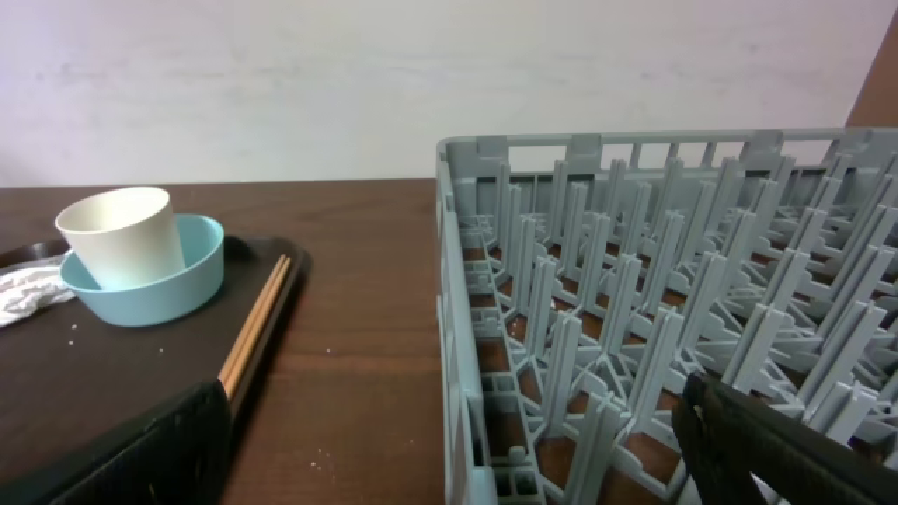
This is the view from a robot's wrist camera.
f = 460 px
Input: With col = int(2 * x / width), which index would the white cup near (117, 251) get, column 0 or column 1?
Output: Column 0.
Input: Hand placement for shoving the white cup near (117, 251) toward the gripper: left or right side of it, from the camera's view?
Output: Left.
